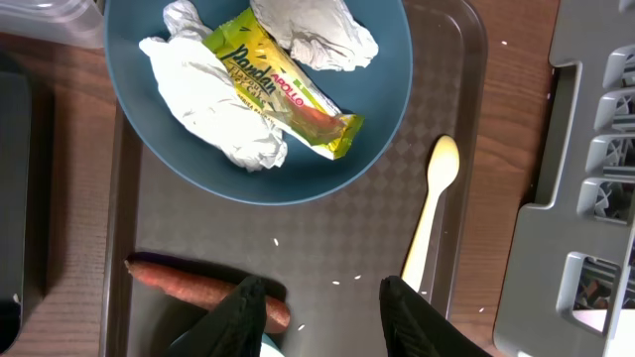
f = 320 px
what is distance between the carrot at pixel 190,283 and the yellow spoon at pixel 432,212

0.222 m.

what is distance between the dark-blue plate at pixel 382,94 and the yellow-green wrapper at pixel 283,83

0.079 m.

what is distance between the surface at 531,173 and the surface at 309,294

0.276 m.

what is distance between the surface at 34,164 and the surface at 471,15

0.363 m.

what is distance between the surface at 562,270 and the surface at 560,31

0.247 m.

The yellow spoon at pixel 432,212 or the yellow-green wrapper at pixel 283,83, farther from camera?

The yellow spoon.

